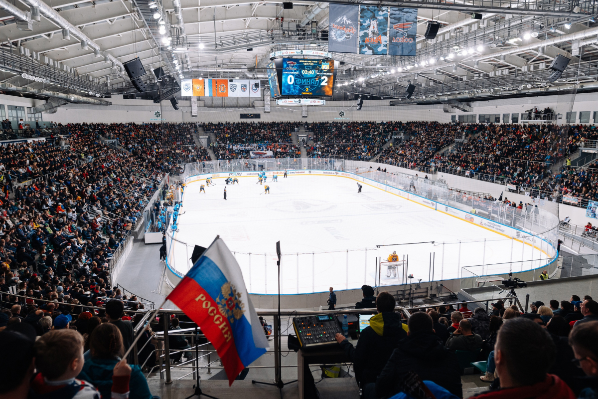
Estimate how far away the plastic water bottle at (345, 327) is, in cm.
465.6
